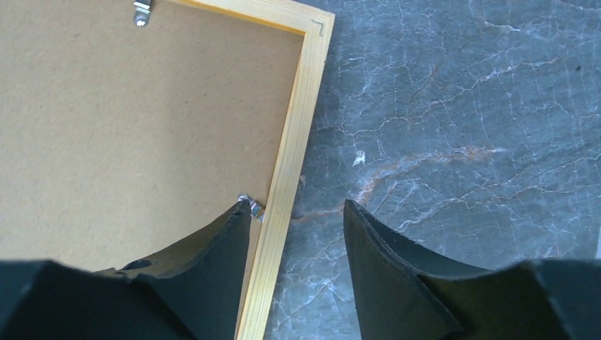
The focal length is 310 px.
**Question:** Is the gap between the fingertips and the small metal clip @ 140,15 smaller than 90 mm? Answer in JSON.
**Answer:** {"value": false}

